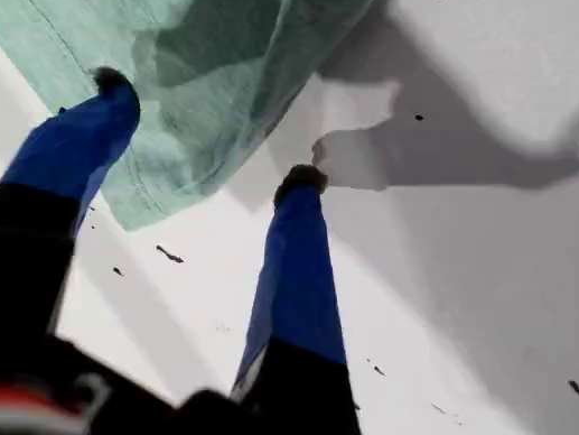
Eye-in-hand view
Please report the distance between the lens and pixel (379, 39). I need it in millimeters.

122 mm

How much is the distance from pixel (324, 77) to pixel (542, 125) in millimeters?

49 mm

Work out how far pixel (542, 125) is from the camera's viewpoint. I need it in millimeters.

116 mm

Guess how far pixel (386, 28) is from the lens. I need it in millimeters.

120 mm

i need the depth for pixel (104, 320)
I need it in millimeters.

251 mm

